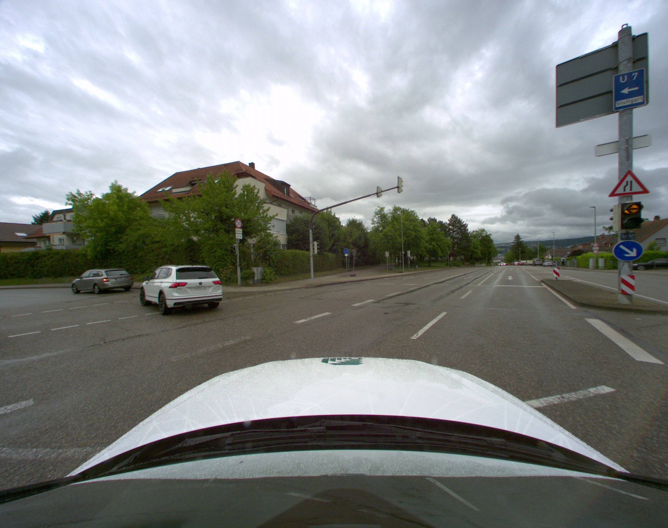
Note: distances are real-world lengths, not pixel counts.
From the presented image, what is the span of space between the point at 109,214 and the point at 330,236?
23937 mm

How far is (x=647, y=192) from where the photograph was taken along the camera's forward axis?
7.10 metres

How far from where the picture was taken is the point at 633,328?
5167 mm

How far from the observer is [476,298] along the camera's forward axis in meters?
9.78

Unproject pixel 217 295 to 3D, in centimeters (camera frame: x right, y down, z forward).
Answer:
(-412, 112, 849)

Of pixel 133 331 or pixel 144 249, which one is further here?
pixel 144 249

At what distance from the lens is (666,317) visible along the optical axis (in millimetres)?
6154

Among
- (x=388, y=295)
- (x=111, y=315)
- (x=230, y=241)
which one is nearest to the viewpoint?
(x=111, y=315)

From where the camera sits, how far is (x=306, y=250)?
27001 mm

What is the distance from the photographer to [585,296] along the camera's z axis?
891cm

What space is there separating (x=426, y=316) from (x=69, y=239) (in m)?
47.3

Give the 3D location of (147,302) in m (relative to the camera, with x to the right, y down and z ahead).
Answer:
(-7.62, 1.57, 9.96)

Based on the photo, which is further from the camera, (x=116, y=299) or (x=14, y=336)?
(x=116, y=299)

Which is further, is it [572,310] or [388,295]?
[388,295]

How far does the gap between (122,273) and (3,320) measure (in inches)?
305

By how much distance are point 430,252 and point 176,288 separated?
53413 mm

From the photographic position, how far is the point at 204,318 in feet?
25.2

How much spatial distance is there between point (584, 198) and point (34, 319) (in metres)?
17.6

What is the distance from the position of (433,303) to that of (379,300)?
7.10 ft

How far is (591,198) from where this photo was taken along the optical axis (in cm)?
769

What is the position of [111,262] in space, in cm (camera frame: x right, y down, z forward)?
(-2112, -3, 2327)

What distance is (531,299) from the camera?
908 cm

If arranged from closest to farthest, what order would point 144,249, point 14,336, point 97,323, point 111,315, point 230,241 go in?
point 14,336, point 97,323, point 111,315, point 230,241, point 144,249
